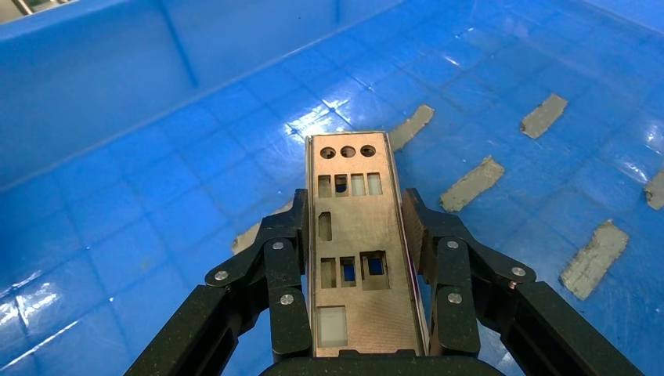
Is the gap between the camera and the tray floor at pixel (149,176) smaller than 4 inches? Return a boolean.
false
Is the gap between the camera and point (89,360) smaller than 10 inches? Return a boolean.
true
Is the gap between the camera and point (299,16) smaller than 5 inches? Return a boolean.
false
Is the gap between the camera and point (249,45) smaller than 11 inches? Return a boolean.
true
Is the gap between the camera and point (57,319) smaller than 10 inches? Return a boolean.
true
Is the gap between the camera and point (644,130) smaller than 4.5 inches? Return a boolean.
false
